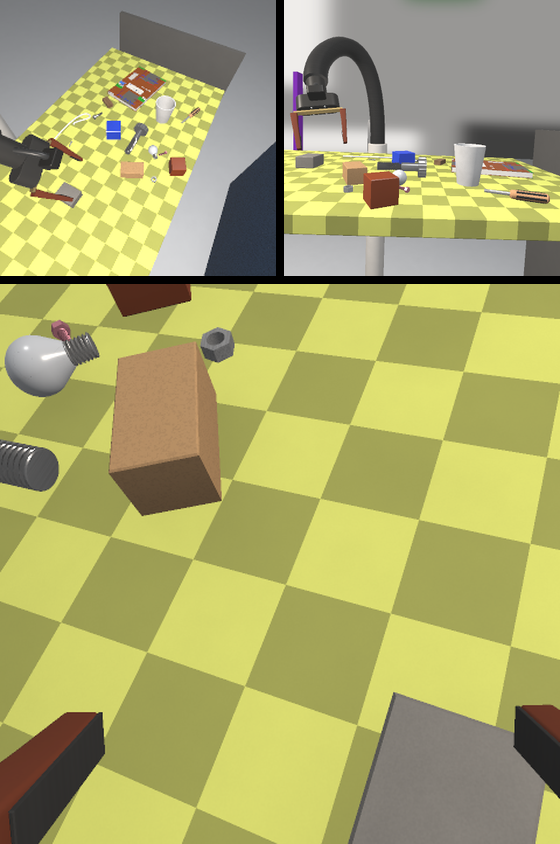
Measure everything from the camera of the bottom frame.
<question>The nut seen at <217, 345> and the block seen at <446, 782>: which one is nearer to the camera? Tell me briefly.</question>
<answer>The block, by the look of it.</answer>
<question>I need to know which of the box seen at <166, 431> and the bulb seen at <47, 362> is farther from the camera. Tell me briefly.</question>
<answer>Probably the bulb.</answer>
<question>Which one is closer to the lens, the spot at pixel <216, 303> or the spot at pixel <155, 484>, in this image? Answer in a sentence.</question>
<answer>The closer one is the spot at pixel <155, 484>.</answer>
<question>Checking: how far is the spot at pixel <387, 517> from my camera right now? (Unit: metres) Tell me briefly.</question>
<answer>0.210 m from the camera.</answer>
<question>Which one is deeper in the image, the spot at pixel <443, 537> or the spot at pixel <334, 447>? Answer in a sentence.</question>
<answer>The spot at pixel <334, 447>, it's more distant.</answer>
